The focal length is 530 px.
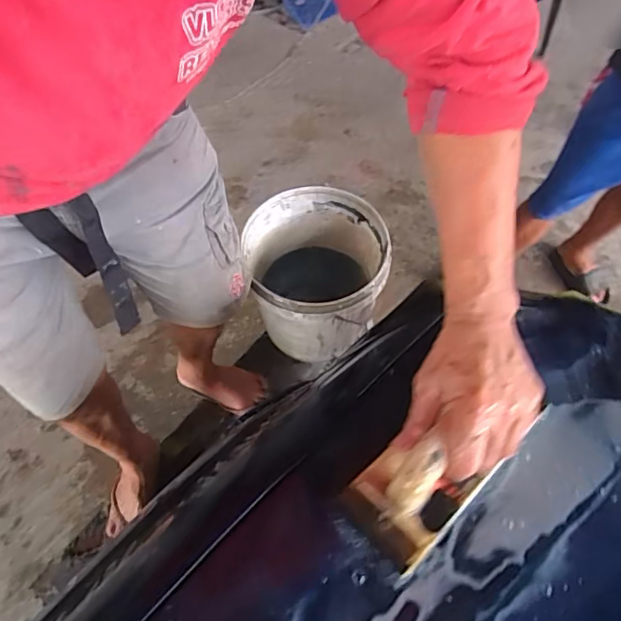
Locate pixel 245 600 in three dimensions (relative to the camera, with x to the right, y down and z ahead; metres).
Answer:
(-0.053, 0.235, 0.432)

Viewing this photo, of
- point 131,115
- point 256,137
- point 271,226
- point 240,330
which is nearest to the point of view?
point 131,115

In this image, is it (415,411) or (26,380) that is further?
(26,380)

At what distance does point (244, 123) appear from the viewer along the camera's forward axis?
8.397 feet

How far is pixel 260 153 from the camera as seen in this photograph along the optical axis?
8.097 ft

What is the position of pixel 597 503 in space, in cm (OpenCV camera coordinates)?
(25.4, 17.1, 47.3)

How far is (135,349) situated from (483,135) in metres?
1.750

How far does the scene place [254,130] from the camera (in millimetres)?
2540

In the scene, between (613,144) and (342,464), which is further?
(613,144)

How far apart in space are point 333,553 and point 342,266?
35.48 inches

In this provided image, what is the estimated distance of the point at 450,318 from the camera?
460 millimetres

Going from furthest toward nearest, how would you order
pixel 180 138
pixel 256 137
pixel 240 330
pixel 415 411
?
pixel 256 137, pixel 240 330, pixel 180 138, pixel 415 411

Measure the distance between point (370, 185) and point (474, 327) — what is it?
203.6 cm

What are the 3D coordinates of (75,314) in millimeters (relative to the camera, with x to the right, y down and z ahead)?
(-318, 5, 720)

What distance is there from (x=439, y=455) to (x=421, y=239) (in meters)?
1.916

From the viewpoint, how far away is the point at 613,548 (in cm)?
44.6

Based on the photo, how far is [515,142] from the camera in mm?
430

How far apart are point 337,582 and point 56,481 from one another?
1.577m

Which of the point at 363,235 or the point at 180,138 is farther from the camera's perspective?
the point at 363,235

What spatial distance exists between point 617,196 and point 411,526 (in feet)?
5.522

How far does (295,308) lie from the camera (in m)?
1.064

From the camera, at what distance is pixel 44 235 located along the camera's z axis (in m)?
0.578

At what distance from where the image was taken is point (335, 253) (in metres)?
1.301
